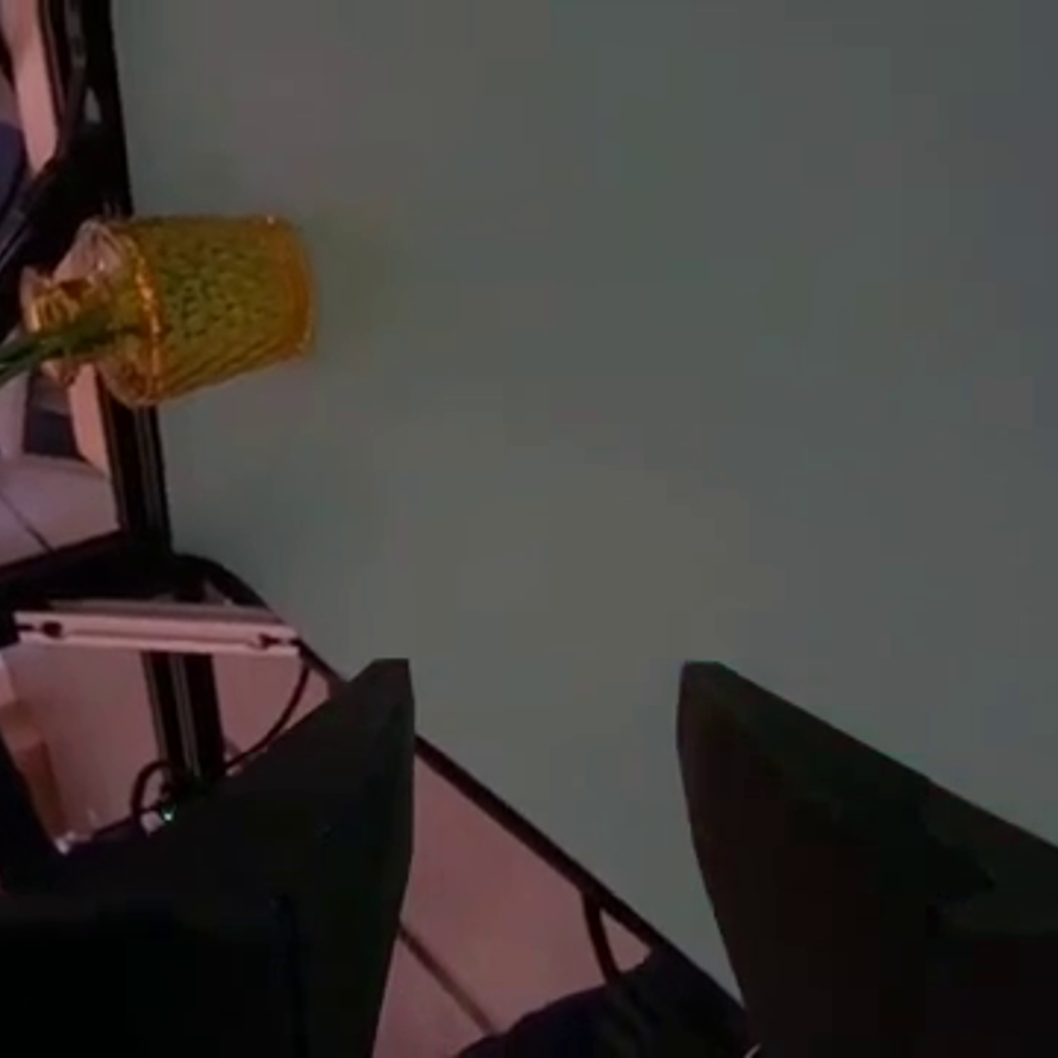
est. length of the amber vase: 10.6 centimetres
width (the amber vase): 6.8 centimetres
